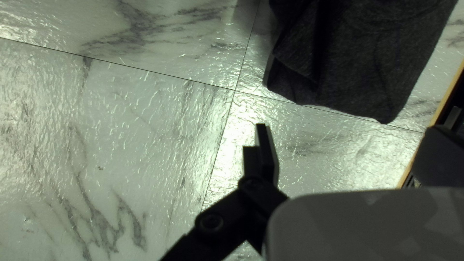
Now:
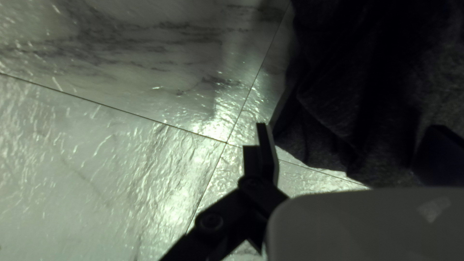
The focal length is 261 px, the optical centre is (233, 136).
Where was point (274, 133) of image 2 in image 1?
[269, 79]
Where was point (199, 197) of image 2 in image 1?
[220, 132]
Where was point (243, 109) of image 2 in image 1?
[243, 63]
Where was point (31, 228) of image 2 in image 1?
[118, 156]
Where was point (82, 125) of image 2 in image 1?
[139, 86]
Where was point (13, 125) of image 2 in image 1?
[101, 89]
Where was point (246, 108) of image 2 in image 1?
[246, 62]
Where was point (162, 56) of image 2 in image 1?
[182, 33]
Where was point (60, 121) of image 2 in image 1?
[126, 84]
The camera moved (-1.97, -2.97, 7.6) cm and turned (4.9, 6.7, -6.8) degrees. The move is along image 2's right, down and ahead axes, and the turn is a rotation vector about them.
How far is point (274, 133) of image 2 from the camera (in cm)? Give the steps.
In image 1: (269, 79)
Lens distortion: small
Without the rotation = (269, 79) rotated by (-4.9, -6.7, 6.8) degrees = (243, 105)
Shift in x = 243 - 274 = -31 px
Pixels from centre = 243 - 233 = 10 px
Depth = (focal length * move right - pixels from centre * move ahead) / shift = (261 * (-1.97) - 10 * 7.6) / (-31) = (-514.17 - 76) / (-31) = -590.17 / (-31) = 19.0 cm
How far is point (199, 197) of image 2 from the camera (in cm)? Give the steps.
In image 1: (220, 132)
Lens distortion: small
Without the rotation = (220, 132) rotated by (-4.9, -6.7, 6.8) degrees = (188, 151)
Shift in y = 151 - 197 = -46 px
Pixels from centre = 151 - 136 = 15 px
Depth = (focal length * move down - pixels from centre * move ahead) / shift = (261 * (-2.97) - 15 * 7.6) / (-46) = (-775.17 - 114) / (-46) = -889.17 / (-46) = 19.3 cm
